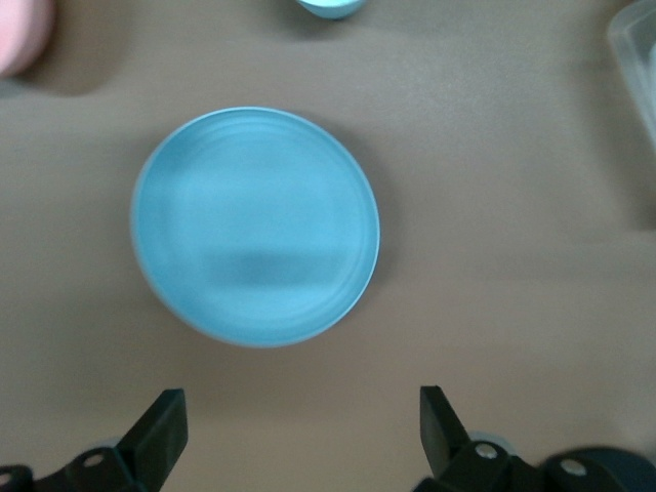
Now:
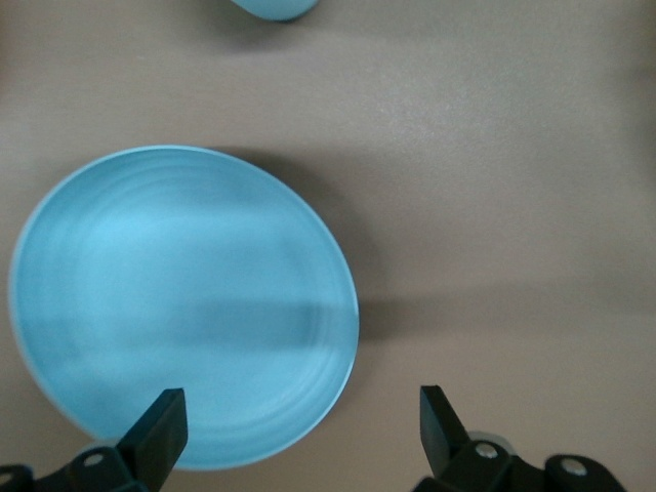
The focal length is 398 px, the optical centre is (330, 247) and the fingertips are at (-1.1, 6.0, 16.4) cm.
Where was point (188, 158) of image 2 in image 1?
[265, 117]
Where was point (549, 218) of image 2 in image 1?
[519, 171]
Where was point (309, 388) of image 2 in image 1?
[328, 302]
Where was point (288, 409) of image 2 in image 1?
[318, 311]
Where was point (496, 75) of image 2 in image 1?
[485, 63]
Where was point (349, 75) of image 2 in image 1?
[379, 60]
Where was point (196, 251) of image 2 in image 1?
[265, 191]
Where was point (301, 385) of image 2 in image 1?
[324, 299]
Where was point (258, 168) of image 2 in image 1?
[316, 126]
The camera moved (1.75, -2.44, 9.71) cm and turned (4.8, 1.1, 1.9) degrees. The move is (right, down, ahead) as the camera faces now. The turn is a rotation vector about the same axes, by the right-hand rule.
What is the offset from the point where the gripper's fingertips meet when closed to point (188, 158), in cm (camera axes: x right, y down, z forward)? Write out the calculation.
Match in image 1: (265, 117)
Lens distortion: small
Corrected for the turn = (265, 117) rotated by (-4.8, -1.1, -1.9) degrees = (255, 155)
Disparity in x = 255 - 188 = 67 px
Pixels from centre = 255 - 330 = -75 px
Depth = (focal length * move right - pixels from centre * move ahead) / disparity = (398 * 1.75 - (-75) * 9.71) / 67 = (696.5 - (-728.25)) / 67 = 1424.75 / 67 = 21.3 cm
Right of the camera = (x - centre x) * depth / focal length = (188 - 330) * 21.3 / 398 = -7.6 cm
Down from the camera = (y - centre y) * depth / focal length = (158 - 247) * 21.3 / 398 = -4.8 cm
Offset = (right, down, depth) - fingertips = (-7.6, -4.8, 21.3) - (-1.1, 6.0, 16.4) = (-6.5, -10.8, 4.9) cm
Between the fingers? no
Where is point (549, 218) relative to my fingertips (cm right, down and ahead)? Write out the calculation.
Match in image 1: (519, 171)
Lens distortion: small
Corrected for the turn = (519, 171) rotated by (-4.8, -1.1, -1.9) degrees = (505, 200)
Disparity in x = 505 - 549 = -44 px
Pixels from centre = 505 - 330 = 175 px
Depth = (focal length * move right - pixels from centre * move ahead) / disparity = (398 * 1.75 - 175 * 9.71) / (-44) = (696.5 - 1699.25) / (-44) = -1002.75 / (-44) = 22.8 cm
Right of the camera = (x - centre x) * depth / focal length = (549 - 330) * 22.8 / 398 = 12.5 cm
Down from the camera = (y - centre y) * depth / focal length = (218 - 247) * 22.8 / 398 = -1.7 cm
Offset = (right, down, depth) - fingertips = (12.5, -1.7, 22.8) - (-1.1, 6.0, 16.4) = (13.6, -7.7, 6.4) cm
Between the fingers? no
